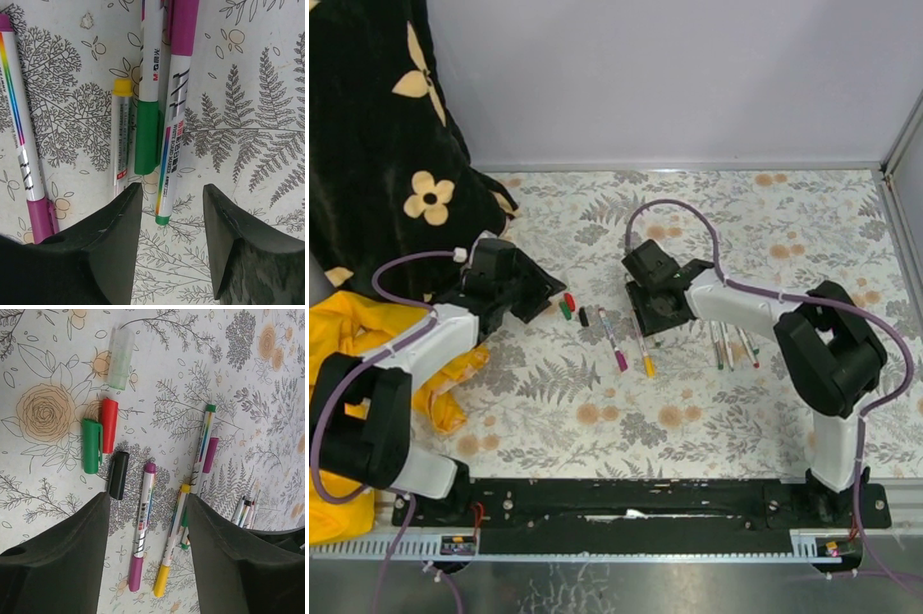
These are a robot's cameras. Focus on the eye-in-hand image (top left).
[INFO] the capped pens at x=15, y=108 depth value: 14.0 cm
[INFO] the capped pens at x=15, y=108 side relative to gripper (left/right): left
